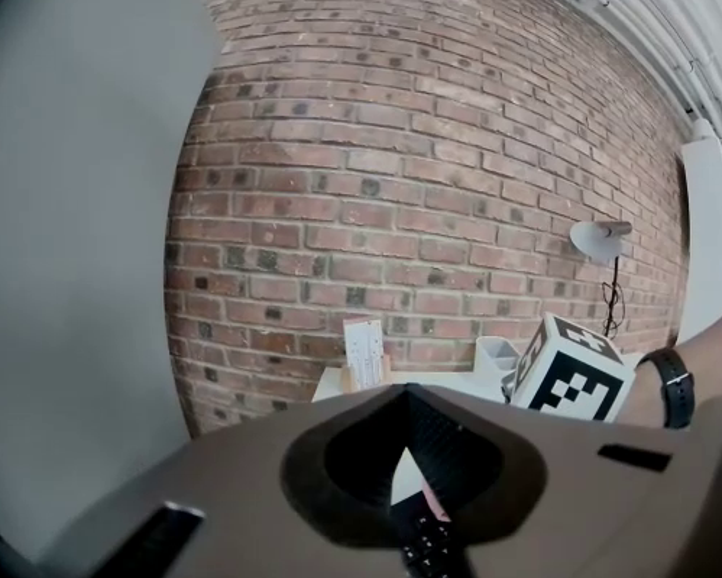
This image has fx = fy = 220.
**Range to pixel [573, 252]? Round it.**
Around 0.44 m.

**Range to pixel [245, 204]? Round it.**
Around 0.44 m.

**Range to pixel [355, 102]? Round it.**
Around 0.40 m.

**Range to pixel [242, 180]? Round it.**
Around 0.44 m.

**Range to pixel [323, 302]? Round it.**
Around 0.47 m.

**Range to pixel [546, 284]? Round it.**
Around 0.45 m.

